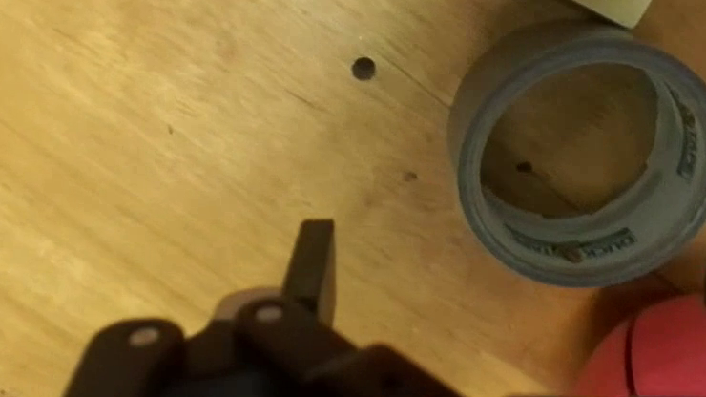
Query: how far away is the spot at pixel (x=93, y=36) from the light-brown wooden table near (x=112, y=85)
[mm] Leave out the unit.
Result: 20
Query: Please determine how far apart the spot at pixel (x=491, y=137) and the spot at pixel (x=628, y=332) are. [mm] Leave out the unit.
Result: 91
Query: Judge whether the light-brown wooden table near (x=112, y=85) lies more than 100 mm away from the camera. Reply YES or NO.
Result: YES
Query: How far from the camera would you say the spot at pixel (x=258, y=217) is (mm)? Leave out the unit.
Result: 305
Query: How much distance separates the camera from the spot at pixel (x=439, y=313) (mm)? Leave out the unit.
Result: 317
